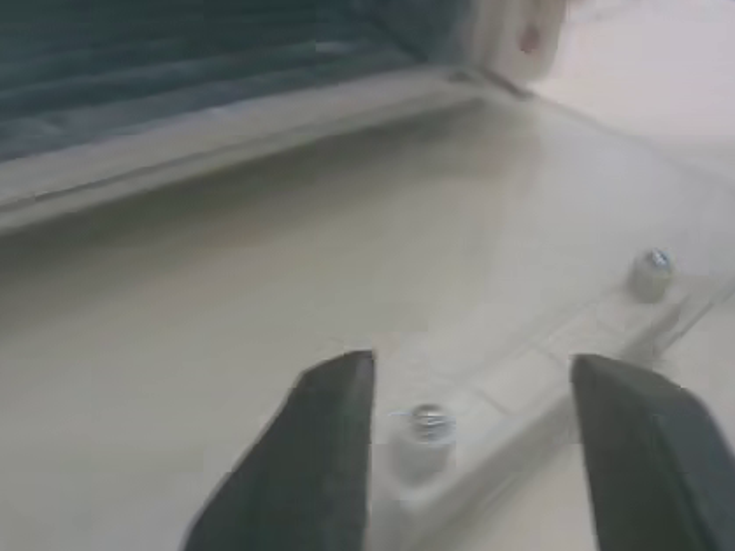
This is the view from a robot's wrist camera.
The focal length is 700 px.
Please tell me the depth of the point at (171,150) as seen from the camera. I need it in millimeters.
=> 219 millimeters.
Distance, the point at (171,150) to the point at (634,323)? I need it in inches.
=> 6.0 inches.
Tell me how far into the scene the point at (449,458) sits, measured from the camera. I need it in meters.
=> 0.152 meters.
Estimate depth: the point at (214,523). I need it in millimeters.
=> 66 millimeters.
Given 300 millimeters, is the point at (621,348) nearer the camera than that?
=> Yes.
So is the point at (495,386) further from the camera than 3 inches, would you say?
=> Yes.
